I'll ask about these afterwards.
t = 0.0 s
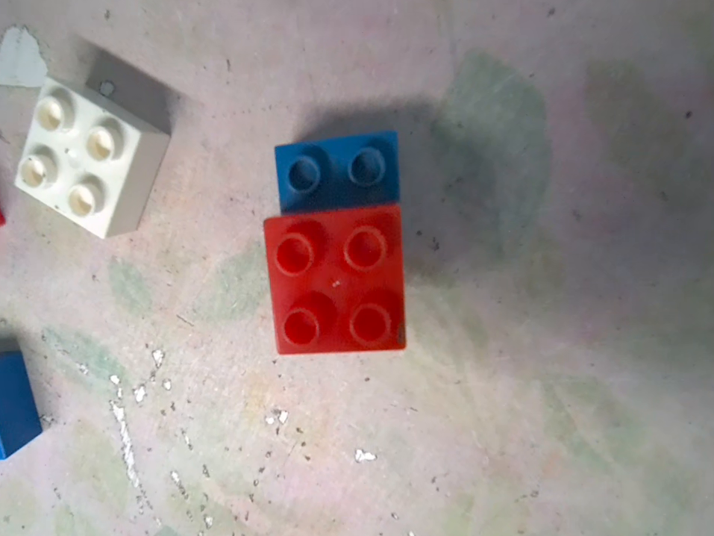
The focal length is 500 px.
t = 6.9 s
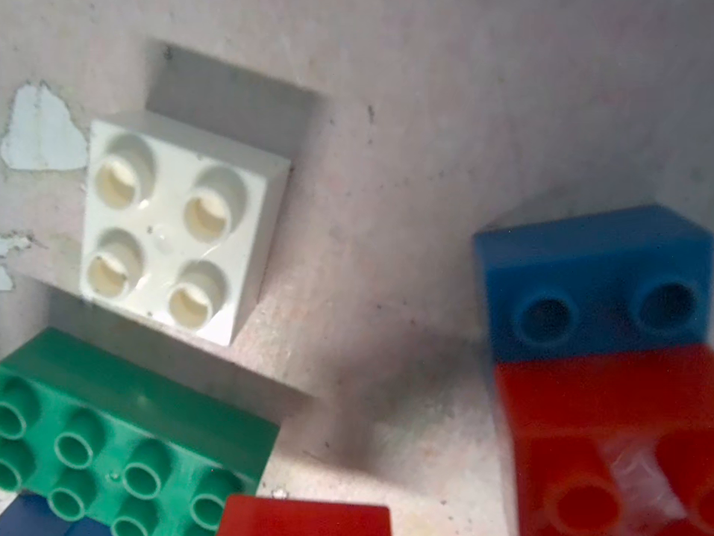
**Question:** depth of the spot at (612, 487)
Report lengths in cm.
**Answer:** 6.8

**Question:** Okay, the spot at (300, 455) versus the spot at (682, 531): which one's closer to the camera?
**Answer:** spot at (682, 531)

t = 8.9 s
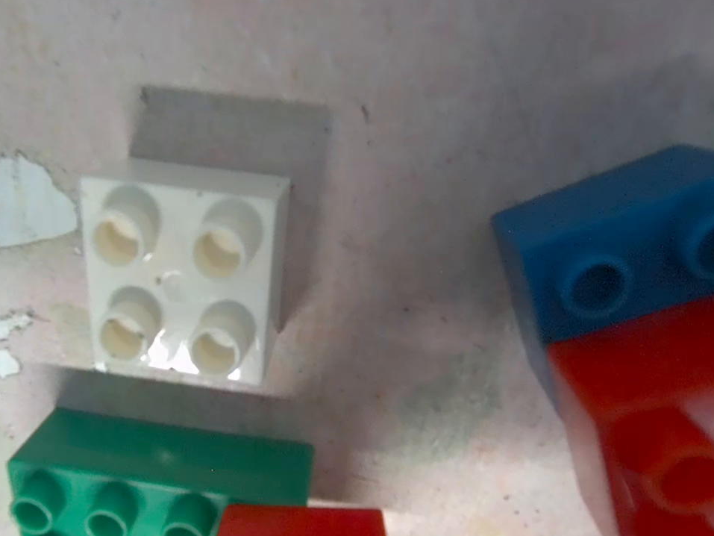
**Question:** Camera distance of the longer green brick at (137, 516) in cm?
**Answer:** 10.0

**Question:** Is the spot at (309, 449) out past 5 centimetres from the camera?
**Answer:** Yes

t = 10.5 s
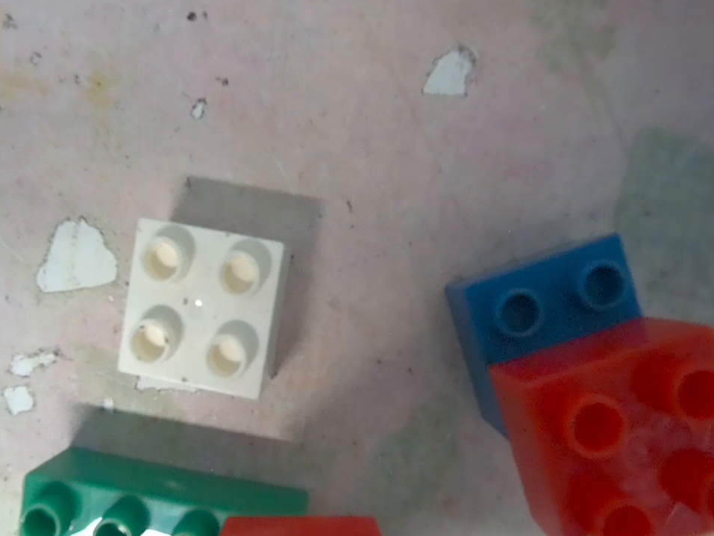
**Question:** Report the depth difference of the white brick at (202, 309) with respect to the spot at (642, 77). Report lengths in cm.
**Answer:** -2.6

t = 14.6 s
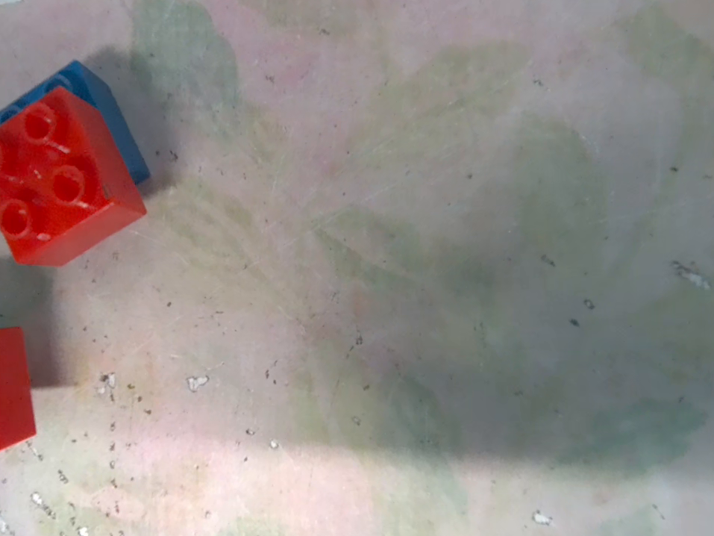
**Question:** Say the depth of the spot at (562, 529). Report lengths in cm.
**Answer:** 15.8

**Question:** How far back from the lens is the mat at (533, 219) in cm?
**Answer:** 16.1

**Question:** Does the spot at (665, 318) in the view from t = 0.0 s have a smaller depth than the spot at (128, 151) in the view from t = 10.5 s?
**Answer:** No

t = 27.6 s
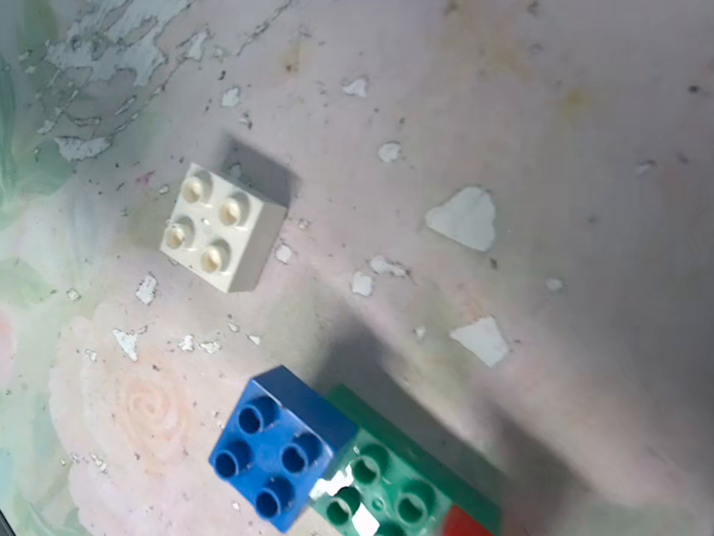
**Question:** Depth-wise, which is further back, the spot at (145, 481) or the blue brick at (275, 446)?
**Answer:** spot at (145, 481)

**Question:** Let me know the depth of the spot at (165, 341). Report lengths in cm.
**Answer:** 19.4

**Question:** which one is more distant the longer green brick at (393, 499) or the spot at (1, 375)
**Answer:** spot at (1, 375)

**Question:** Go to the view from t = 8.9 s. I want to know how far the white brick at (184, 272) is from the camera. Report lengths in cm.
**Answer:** 8.1

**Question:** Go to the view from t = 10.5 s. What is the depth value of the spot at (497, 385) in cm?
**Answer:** 10.3

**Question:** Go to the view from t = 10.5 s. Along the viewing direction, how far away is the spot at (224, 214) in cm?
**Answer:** 12.4

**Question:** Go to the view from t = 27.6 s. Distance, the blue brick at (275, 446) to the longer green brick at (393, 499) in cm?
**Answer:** 3.8

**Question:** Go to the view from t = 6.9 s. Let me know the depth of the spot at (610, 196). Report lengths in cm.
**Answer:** 10.0

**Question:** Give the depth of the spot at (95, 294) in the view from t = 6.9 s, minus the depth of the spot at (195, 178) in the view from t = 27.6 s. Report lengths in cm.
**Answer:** -7.6

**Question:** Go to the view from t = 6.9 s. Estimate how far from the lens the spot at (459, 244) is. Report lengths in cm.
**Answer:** 10.5

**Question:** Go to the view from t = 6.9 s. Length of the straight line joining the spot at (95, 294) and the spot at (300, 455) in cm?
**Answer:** 6.4

